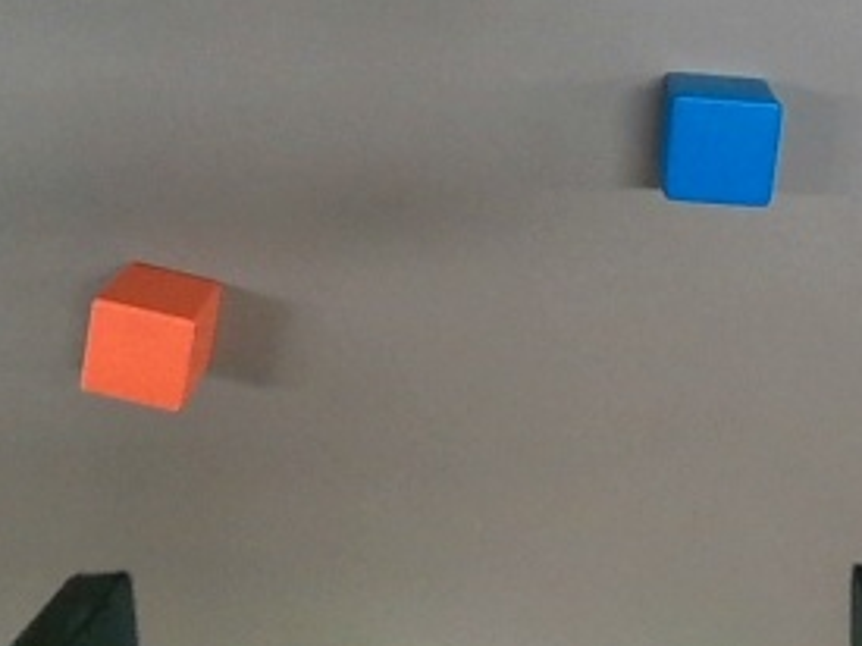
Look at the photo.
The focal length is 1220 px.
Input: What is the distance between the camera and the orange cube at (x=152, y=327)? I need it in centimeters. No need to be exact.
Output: 57 centimeters.
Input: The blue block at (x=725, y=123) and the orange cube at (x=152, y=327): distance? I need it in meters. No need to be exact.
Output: 0.28 meters.
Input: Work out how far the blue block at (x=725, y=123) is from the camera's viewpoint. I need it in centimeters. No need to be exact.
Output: 54 centimeters.
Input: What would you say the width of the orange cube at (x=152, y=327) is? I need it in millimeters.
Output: 57 millimeters.
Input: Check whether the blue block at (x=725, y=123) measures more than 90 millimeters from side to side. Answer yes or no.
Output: No.
